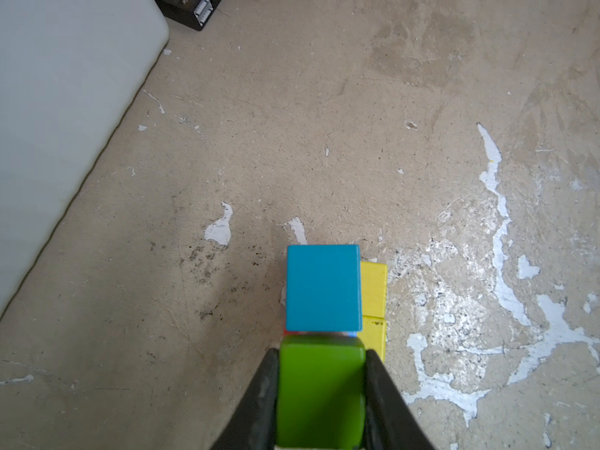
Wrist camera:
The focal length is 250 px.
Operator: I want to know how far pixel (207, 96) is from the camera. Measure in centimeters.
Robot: 22 centimeters.
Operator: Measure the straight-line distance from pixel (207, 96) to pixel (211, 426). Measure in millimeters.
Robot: 236 millimeters.
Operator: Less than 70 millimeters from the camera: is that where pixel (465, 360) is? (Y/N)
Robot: N.
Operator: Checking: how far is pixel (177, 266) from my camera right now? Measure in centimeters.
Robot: 20 centimeters.
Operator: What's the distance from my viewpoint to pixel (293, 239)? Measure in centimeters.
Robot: 19 centimeters.
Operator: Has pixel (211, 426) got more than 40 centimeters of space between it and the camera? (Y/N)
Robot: N.
